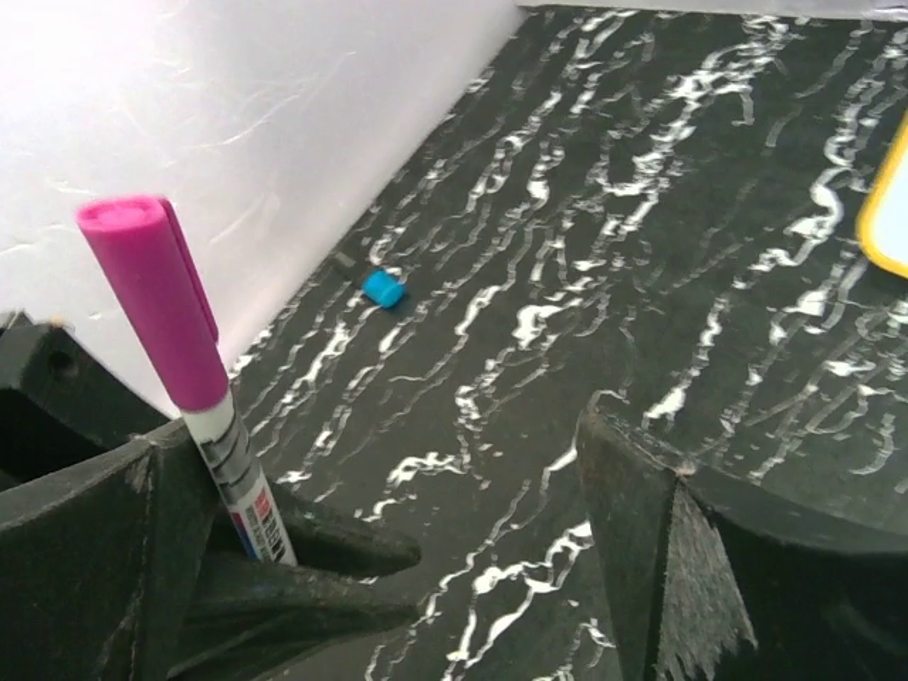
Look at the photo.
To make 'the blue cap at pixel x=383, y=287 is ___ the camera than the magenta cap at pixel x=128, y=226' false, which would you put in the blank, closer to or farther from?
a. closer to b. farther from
a
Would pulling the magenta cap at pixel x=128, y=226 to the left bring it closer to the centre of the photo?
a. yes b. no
b
